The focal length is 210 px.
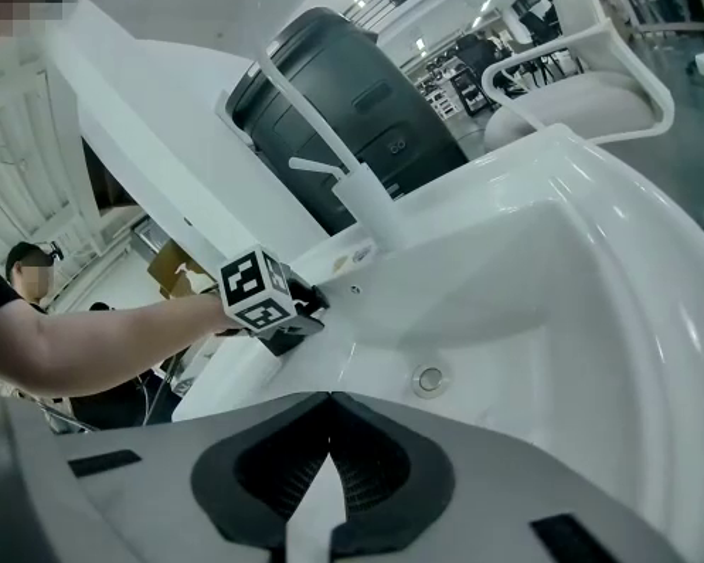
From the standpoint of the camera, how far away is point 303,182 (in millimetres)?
705

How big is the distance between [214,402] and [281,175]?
72.6 cm

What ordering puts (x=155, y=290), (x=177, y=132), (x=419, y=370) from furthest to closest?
1. (x=155, y=290)
2. (x=177, y=132)
3. (x=419, y=370)

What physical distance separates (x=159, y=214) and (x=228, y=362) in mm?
1408

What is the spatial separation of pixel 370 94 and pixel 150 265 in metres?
1.546

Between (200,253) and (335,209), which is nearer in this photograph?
(335,209)

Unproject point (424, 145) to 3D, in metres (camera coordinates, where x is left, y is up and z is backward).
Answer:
(-0.224, 0.410, -0.581)

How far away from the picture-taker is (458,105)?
3.355 meters

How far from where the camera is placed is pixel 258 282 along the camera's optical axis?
21.9cm

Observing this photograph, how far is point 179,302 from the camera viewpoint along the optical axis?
219 mm

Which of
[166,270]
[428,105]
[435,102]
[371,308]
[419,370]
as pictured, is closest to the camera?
[419,370]

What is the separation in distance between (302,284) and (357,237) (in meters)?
0.131

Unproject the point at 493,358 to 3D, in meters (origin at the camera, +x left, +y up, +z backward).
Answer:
(-0.186, -0.098, -0.247)

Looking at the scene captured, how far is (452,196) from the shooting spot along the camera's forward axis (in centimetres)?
26.0

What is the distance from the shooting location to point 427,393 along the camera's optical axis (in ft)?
0.915

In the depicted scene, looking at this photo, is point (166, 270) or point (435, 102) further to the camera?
point (435, 102)

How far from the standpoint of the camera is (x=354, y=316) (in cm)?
39.3

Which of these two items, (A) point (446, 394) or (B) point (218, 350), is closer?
(A) point (446, 394)

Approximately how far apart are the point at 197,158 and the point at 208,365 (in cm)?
56.5

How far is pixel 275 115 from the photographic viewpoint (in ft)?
1.868

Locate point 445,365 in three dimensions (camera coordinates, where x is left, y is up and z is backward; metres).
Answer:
(-0.138, -0.120, -0.290)

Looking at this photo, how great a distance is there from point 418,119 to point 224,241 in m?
0.701

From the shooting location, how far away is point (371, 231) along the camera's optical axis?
0.937ft
